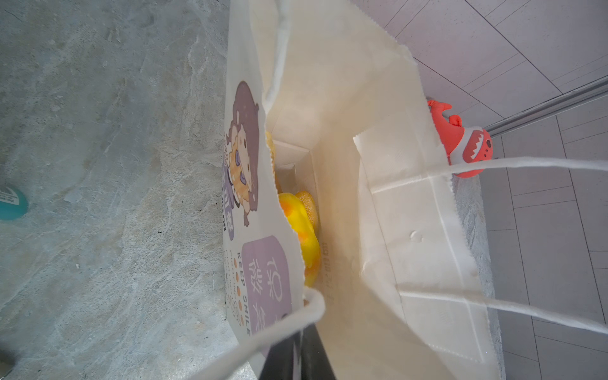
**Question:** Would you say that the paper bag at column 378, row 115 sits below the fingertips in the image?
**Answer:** no

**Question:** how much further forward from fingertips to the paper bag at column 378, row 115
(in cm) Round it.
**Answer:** 14 cm

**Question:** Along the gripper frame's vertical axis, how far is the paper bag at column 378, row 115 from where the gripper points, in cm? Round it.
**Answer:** 6 cm up

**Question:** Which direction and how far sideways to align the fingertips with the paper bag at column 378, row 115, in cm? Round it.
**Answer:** 8 cm right

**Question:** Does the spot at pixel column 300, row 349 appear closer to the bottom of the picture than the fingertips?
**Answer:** yes

